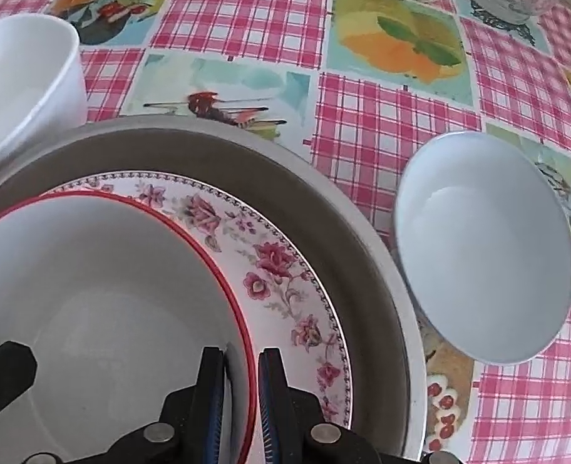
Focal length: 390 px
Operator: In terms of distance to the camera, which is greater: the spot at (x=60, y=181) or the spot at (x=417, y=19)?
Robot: the spot at (x=417, y=19)
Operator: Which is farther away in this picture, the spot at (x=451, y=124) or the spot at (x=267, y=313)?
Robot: the spot at (x=451, y=124)
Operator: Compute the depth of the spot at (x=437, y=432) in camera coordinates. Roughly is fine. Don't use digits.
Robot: seven inches
